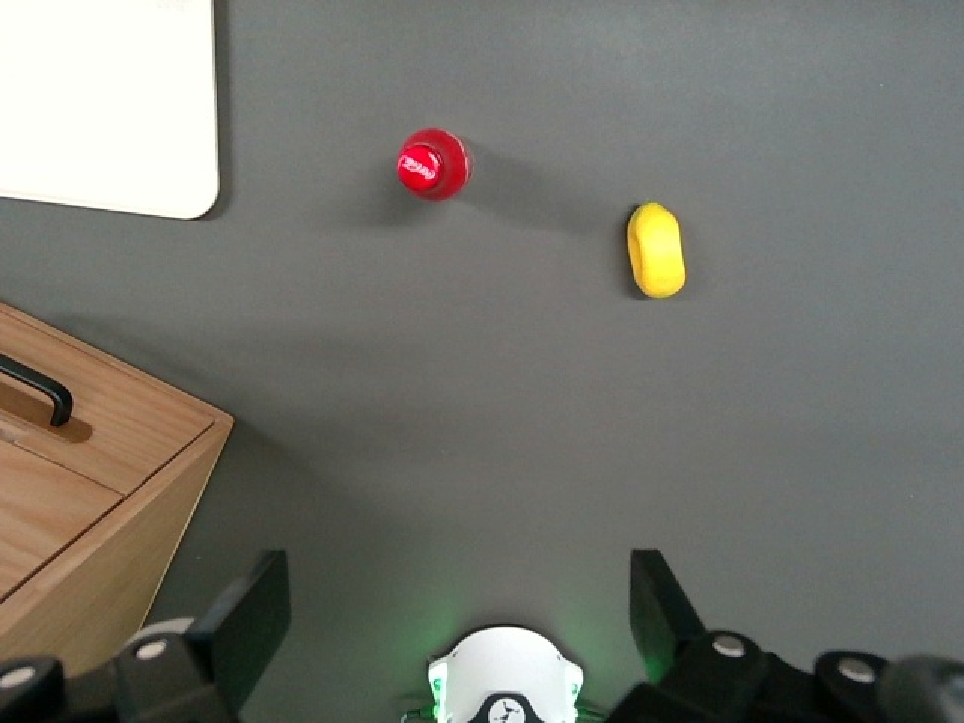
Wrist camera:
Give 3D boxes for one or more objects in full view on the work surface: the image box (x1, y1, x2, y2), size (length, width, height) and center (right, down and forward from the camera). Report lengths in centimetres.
- red bottle: [396, 128, 473, 200], [4.2, 4.1, 18.1], [-2.8, -14.7, 43.1] cm

